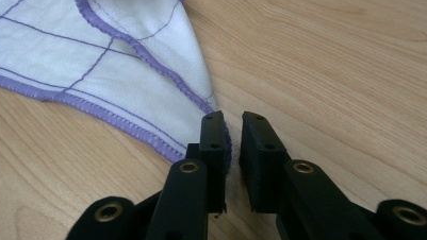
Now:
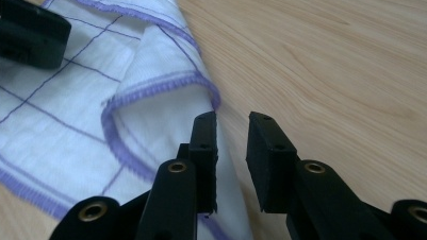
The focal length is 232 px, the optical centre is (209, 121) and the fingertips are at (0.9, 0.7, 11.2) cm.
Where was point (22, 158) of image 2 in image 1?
[2, 58]
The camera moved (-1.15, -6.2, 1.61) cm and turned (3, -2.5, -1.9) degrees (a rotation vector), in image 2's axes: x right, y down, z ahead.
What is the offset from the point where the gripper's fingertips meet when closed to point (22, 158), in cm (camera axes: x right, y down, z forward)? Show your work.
In image 1: (2, 58)
Lens distortion: small
Without the rotation = (2, 58) rotated by (-3, 2.5, 1.9) degrees = (24, 67)
Disparity in y = 67 - 158 = -91 px
Pixels from centre = 67 - 121 = -54 px
Depth = (focal length * move down - pixels from centre * move ahead) / disparity = (232 * (-6.2) - (-54) * 1.61) / (-91) = (-1438.4 - (-86.94)) / (-91) = -1351.46 / (-91) = 14.9 cm
Right of the camera = (x - centre x) * depth / focal length = (22 - 209) * 14.9 / 232 = -12.0 cm
Down from the camera = (y - centre y) * depth / focal length = (158 - 121) * 14.9 / 232 = 2.4 cm
Offset = (right, down, depth) - fingertips = (-12.0, 2.4, 14.9) - (0.9, 0.7, 11.2) = (-12.9, 1.7, 3.7) cm
Would closing now pinch that exact spot? no
